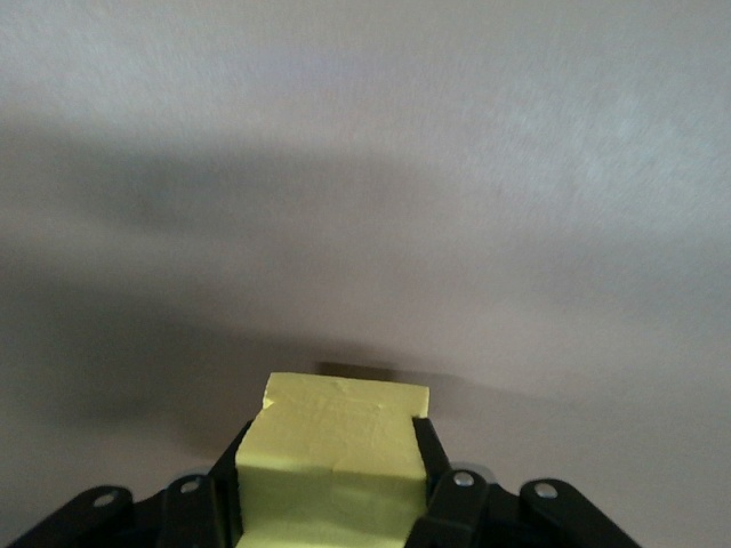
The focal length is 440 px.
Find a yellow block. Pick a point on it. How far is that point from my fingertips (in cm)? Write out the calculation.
Where the fingertips would meet: pixel (338, 436), depth ≈ 16.4 cm
Yellow block: pixel (331, 467), depth ≈ 12.1 cm
Forward = object depth − fingertip depth = 12.1 − 16.4 = -4.3 cm
Right of the fingertips ≈ 0.1 cm
Down from the fingertips ≈ -0.7 cm
Distance = √(forward² + right² + down²) = √((-4.3)² + 0.1² + (-0.7)²) = 4.4 cm
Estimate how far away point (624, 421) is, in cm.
19.7
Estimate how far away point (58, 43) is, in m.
0.177
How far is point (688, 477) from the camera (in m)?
0.201
